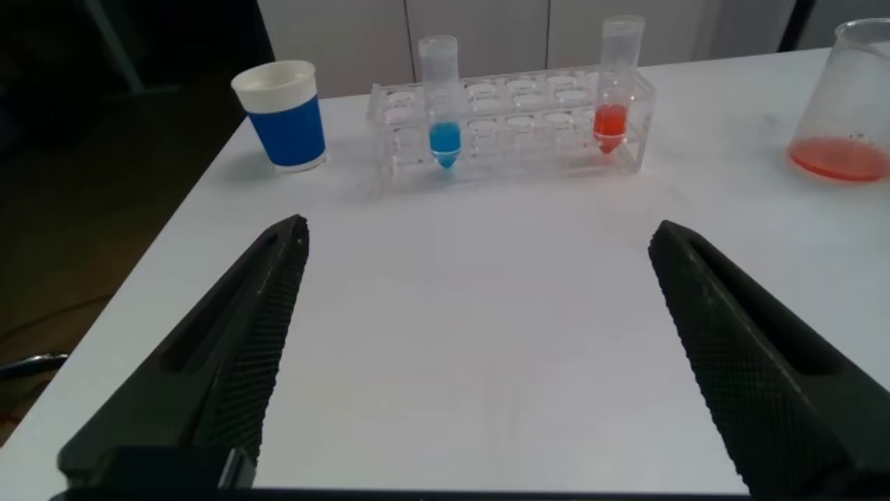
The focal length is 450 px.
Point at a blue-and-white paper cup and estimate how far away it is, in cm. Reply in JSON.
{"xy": [276, 91], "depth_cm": 40.0}
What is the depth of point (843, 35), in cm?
33.2
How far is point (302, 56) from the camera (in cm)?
114.2
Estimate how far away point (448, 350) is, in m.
0.277
